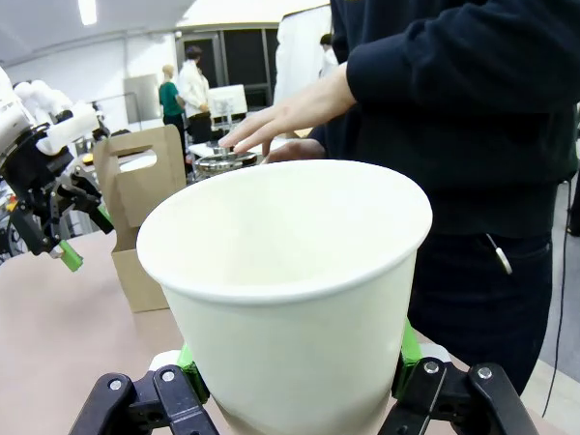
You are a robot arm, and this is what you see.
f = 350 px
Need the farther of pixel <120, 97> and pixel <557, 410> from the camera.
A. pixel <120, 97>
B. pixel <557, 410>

A.

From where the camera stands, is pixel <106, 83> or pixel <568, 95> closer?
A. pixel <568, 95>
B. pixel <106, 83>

A.

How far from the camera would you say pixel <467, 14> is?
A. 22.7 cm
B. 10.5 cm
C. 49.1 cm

A.

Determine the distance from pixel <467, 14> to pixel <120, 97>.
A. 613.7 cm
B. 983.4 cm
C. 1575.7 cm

A.

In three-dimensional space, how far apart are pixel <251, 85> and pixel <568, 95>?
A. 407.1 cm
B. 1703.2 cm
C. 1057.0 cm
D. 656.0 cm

D.

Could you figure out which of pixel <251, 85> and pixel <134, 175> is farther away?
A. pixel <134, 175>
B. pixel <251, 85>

B.

